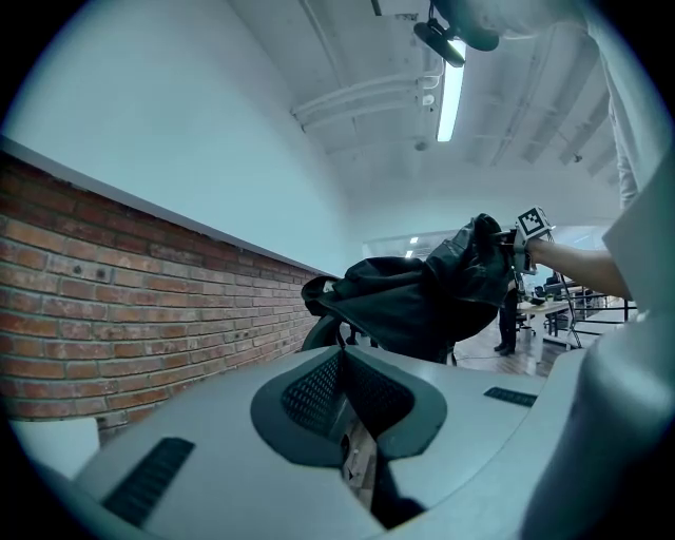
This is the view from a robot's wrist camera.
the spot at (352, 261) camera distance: 8.4 feet
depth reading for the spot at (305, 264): 4.0 feet
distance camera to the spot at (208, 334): 1.8 feet
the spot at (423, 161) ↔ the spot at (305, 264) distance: 8.5 feet
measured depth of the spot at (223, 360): 2.0 feet
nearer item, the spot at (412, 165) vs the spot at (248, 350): The spot at (248, 350)
